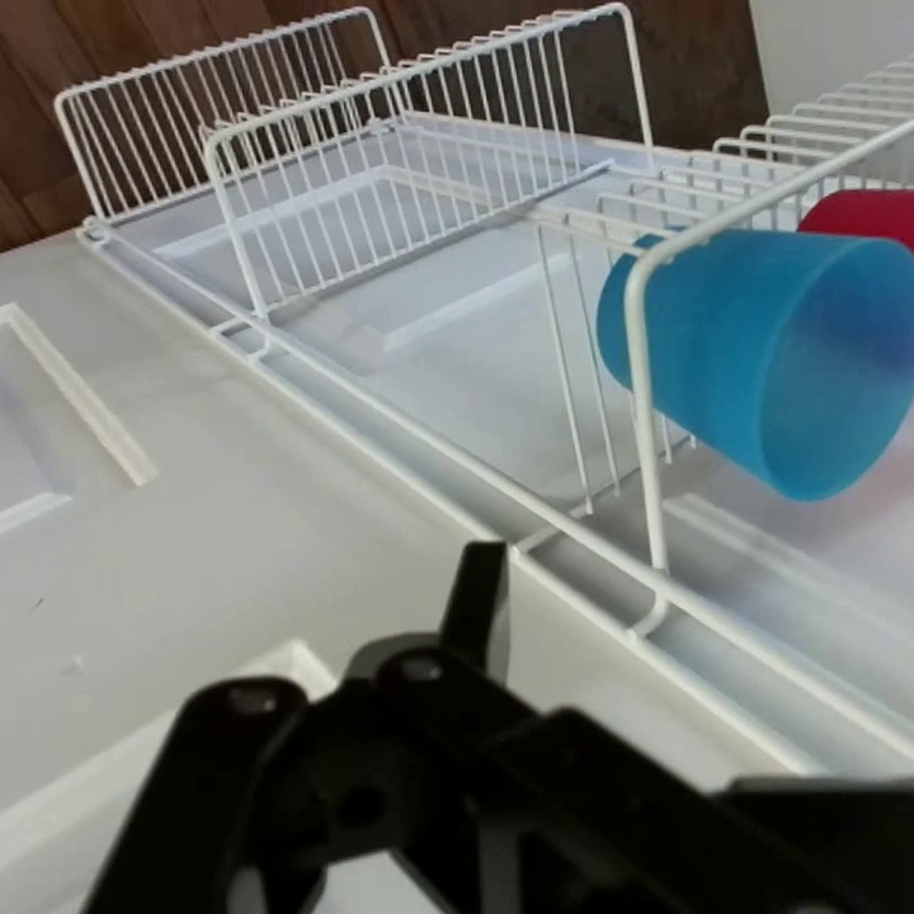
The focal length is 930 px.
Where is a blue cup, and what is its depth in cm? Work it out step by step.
Location: (787, 312)
Endpoints: (777, 490), (792, 233)
Size in the image = √((792 − 777)² + (490 − 233)²) = 257 px
Physical size ≈ 7.6 cm
Distance from the camera = focal length × physical size / size in the image = 930 × 7.6 / 257 = 27.5 cm
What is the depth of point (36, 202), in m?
0.861
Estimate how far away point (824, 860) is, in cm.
8.5
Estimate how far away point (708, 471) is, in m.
0.366
